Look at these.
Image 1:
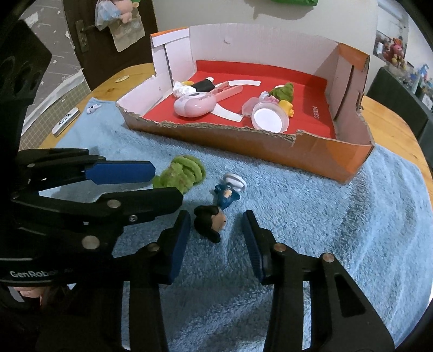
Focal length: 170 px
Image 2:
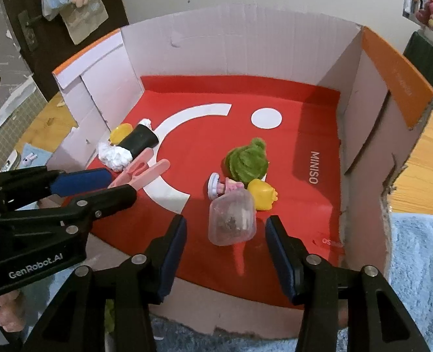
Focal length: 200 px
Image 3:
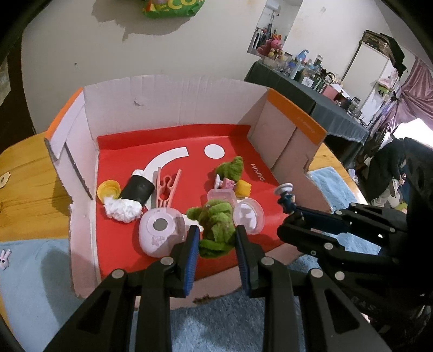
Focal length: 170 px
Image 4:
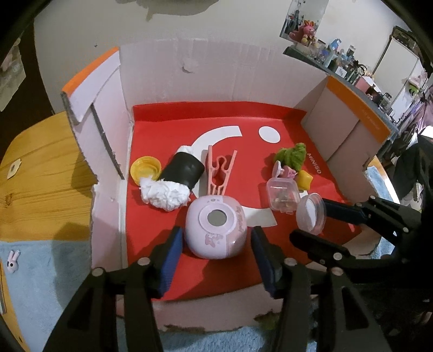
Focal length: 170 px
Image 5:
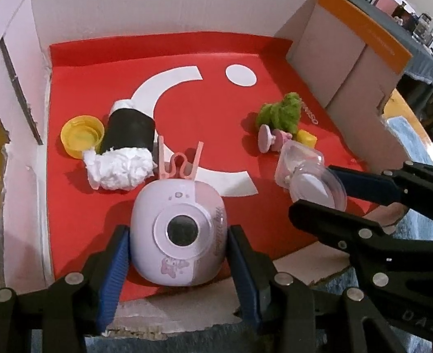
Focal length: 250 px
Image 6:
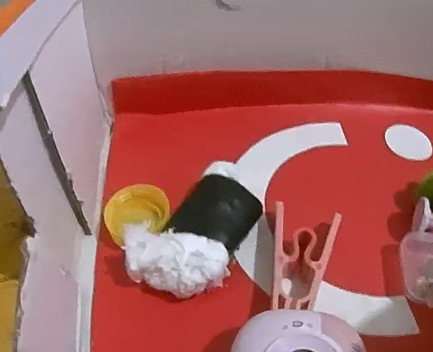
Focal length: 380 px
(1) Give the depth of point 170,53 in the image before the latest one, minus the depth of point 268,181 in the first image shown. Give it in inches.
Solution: 3.0
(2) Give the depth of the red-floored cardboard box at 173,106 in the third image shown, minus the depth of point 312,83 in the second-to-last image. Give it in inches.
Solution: -1.9
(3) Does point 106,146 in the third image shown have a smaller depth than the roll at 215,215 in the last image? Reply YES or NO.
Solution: NO
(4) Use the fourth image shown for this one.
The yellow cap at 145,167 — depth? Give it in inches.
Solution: 5.7
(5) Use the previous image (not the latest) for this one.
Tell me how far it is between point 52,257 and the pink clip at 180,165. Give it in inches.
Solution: 3.7
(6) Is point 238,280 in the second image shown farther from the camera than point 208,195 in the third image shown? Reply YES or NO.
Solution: NO
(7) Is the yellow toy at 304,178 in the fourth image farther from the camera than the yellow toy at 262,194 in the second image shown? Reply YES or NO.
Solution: YES
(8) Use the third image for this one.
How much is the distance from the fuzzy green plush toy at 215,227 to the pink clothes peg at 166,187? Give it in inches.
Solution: 3.9
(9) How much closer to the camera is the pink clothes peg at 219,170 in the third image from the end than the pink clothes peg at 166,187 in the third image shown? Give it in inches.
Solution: 1.2
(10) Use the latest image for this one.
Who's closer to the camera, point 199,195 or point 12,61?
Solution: point 12,61
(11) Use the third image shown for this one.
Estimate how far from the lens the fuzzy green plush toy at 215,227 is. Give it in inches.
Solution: 4.3
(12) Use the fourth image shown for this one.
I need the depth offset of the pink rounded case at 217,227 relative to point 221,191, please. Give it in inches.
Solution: -1.6
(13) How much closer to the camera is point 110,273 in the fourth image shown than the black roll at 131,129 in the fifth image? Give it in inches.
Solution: 3.3
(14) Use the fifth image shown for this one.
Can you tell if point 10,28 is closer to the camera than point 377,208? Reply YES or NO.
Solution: YES
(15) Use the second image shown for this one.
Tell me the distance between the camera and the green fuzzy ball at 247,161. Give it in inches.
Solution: 5.5
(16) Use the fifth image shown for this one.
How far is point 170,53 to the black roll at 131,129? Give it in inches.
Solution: 4.5
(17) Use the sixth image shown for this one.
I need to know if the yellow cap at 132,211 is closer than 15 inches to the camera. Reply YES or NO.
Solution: YES
